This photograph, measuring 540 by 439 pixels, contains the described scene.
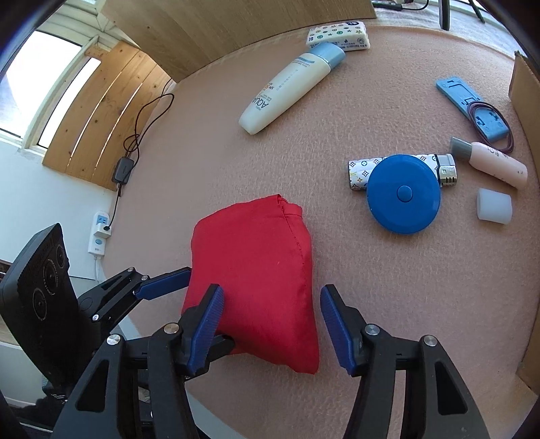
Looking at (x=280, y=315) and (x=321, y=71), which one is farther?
(x=321, y=71)

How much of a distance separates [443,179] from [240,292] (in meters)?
0.147

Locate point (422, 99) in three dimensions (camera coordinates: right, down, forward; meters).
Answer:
(0.130, -0.116, 0.114)

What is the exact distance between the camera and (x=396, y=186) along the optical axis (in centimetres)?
10.4

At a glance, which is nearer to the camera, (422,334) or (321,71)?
(422,334)

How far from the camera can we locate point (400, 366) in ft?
0.186

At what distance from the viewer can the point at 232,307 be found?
0.114 m

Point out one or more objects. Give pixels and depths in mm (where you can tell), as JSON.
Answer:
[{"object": "AQUA tube", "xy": [290, 87], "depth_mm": 165}, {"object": "pouch", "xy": [256, 270], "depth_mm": 119}, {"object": "patterned lighter", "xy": [359, 169], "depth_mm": 128}, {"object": "blue flat holder", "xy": [458, 93]}, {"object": "pink tube", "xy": [496, 165]}, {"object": "blue round tape measure", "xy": [403, 194], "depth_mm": 102}]

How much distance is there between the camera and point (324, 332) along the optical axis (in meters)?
0.128

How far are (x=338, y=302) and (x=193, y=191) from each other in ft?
0.694

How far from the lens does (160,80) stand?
46.3 centimetres

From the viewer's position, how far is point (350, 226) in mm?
135

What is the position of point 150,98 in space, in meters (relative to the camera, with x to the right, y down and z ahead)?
(-0.374, -0.424, 0.463)

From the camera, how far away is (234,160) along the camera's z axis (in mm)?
212

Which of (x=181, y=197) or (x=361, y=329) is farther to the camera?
(x=181, y=197)

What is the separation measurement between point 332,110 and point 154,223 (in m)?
0.280

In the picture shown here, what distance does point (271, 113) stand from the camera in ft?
0.585

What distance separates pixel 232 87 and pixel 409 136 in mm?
263
